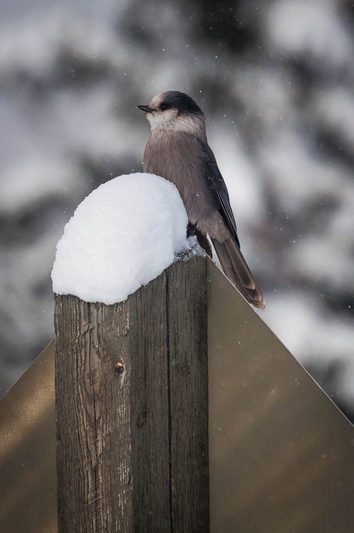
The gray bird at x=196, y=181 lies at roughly 0.654 m from the camera.
